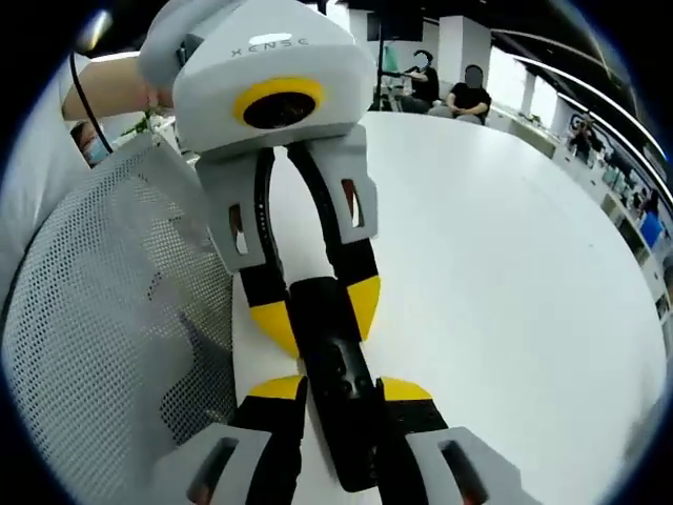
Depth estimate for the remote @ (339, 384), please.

115 millimeters

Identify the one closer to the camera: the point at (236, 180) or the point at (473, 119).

the point at (236, 180)

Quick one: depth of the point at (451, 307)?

162 millimeters

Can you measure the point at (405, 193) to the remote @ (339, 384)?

235 millimeters

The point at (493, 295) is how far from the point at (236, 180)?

216 millimeters

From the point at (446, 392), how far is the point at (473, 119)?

2150 millimeters

